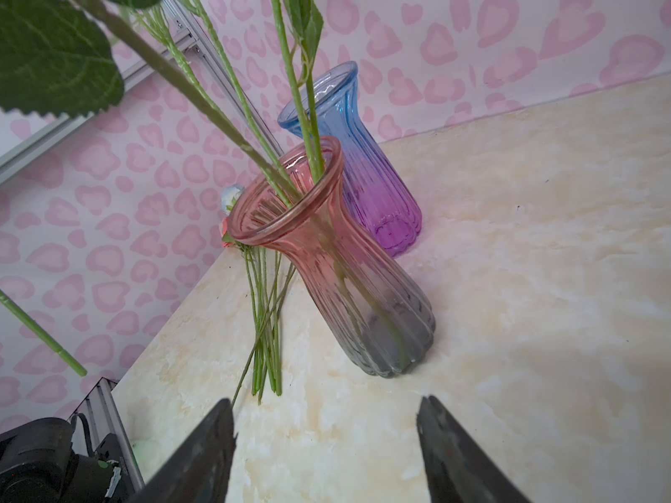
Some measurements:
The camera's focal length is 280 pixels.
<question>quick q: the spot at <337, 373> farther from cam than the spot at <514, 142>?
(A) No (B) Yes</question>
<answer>A</answer>
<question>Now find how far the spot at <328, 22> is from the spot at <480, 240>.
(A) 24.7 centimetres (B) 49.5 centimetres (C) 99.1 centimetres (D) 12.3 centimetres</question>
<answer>B</answer>
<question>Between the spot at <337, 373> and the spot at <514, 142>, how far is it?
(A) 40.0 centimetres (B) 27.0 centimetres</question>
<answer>A</answer>
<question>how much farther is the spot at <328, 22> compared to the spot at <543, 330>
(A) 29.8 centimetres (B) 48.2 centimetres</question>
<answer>A</answer>
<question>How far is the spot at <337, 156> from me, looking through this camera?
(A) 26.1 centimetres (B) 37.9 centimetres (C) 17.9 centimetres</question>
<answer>C</answer>
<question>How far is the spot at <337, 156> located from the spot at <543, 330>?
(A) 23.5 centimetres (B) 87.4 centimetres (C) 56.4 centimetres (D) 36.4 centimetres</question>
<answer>A</answer>
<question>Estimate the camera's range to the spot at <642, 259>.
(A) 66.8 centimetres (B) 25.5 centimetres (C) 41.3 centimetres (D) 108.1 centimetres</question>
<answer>B</answer>
